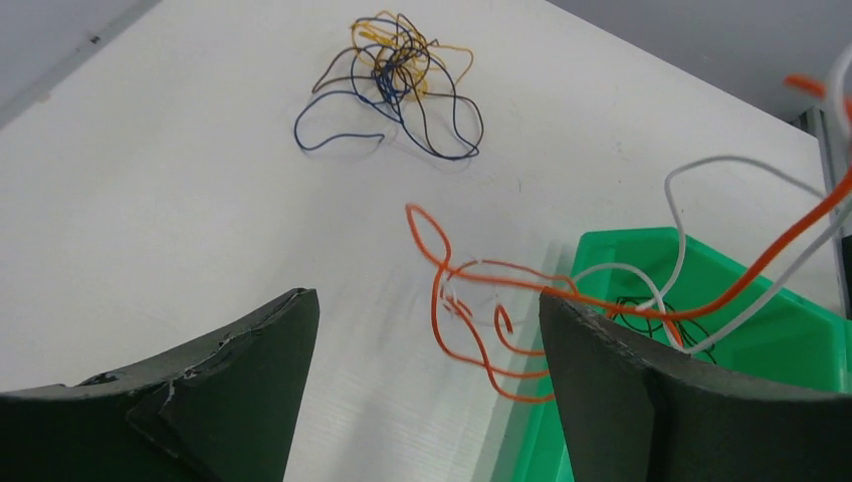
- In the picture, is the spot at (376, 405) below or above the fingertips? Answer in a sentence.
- In the picture, the spot at (376, 405) is below the fingertips.
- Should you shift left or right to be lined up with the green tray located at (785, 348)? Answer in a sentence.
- I'd say right.
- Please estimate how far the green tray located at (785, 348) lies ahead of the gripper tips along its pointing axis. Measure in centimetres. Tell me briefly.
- The green tray located at (785, 348): 6.7 centimeters.
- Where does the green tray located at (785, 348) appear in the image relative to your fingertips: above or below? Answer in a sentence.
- The green tray located at (785, 348) appears below the fingertips in the image.
